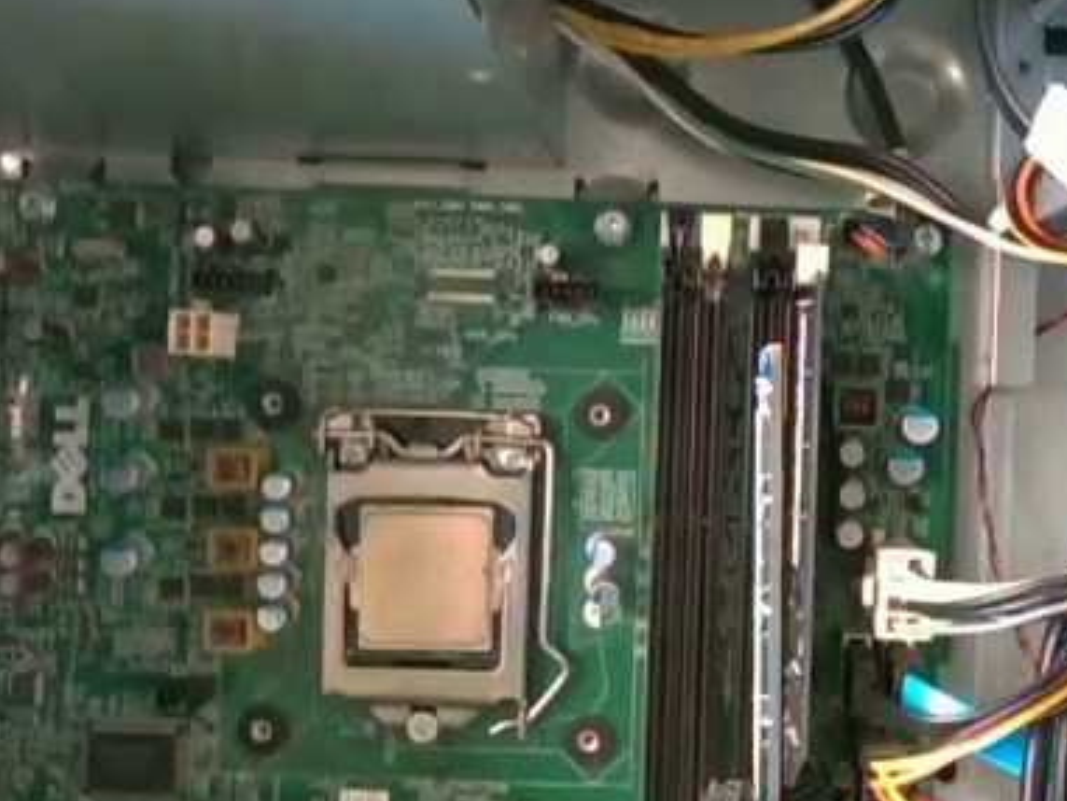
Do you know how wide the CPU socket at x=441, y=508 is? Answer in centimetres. The breadth of the CPU socket at x=441, y=508 is about 5.0 centimeters.
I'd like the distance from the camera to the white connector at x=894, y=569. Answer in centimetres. The distance between the lens and the white connector at x=894, y=569 is 23.5 centimeters.
